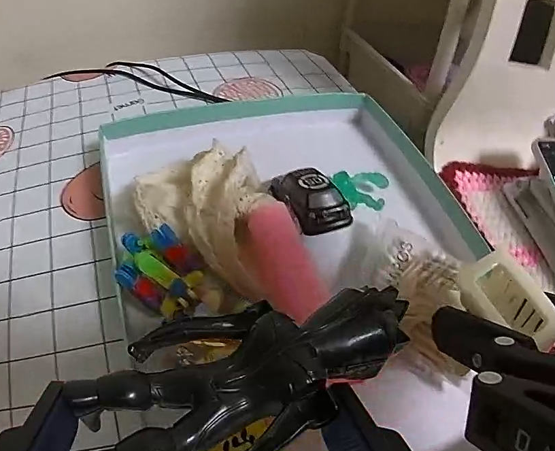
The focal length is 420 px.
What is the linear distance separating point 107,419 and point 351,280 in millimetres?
163

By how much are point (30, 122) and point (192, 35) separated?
0.817ft

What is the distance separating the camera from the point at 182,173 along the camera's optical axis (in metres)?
0.283

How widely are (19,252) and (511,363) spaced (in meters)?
0.277

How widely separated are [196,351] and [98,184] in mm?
172

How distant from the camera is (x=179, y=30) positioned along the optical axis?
485 mm

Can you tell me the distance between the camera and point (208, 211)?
0.710 feet

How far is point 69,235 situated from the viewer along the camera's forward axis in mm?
254

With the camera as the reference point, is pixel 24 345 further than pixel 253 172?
No

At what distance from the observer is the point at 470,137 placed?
355mm

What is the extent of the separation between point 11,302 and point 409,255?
240mm

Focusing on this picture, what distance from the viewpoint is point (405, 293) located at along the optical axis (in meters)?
0.220

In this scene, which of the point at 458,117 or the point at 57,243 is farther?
the point at 458,117

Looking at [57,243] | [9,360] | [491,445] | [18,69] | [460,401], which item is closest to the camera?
[491,445]

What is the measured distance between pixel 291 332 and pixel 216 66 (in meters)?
0.384

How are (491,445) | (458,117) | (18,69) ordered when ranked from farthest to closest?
(18,69)
(458,117)
(491,445)

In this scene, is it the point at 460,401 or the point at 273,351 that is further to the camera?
the point at 460,401

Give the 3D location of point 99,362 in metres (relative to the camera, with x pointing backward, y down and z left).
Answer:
(-0.200, 0.072, 0.094)

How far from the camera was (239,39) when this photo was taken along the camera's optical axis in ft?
1.714

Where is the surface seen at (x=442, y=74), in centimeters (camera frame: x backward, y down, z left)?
(-39.2, -15.8, -17.5)

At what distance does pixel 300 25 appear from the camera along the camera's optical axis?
1.761 feet

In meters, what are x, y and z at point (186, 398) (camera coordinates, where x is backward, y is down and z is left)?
(-0.100, 0.045, 0.023)

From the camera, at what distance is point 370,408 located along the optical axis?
20.3cm
